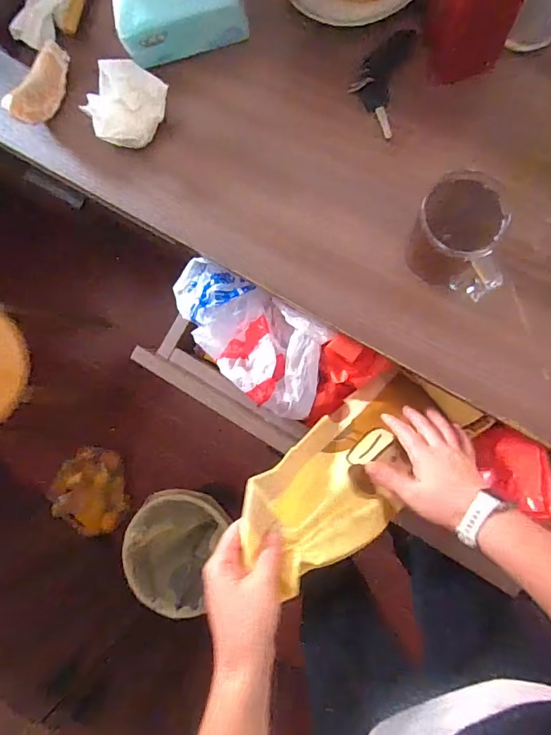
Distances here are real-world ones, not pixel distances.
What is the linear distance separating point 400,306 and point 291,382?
152 millimetres

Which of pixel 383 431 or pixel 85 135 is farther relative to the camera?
pixel 85 135

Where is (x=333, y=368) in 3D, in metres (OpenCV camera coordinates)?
(0.070, 0.001, 0.540)

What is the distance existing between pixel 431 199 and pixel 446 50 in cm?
21.4

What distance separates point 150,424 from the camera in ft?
4.91

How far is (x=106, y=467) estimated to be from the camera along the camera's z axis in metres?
1.35

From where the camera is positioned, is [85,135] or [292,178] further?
[85,135]

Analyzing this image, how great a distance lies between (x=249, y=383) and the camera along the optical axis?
21.58 inches

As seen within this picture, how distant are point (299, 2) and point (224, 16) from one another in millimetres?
86

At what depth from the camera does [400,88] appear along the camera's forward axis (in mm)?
502

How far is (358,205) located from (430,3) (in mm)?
216

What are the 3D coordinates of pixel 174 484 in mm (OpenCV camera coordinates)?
(-331, 385, 1477)

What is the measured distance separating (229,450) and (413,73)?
46.98 inches

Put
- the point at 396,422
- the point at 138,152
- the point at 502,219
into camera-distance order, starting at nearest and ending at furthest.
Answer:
the point at 502,219 → the point at 396,422 → the point at 138,152

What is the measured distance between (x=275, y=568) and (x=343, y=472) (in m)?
0.13

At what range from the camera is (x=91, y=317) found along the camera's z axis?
55.38 inches

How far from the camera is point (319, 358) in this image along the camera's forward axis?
1.804 feet

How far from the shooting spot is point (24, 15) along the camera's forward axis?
576 millimetres

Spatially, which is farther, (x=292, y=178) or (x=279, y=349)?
(x=279, y=349)

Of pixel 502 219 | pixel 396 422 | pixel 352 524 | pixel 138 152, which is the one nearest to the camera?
pixel 502 219

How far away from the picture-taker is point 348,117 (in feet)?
1.65

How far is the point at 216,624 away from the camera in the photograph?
0.35m

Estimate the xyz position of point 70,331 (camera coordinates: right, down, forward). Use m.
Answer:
(-0.632, -0.111, 1.384)
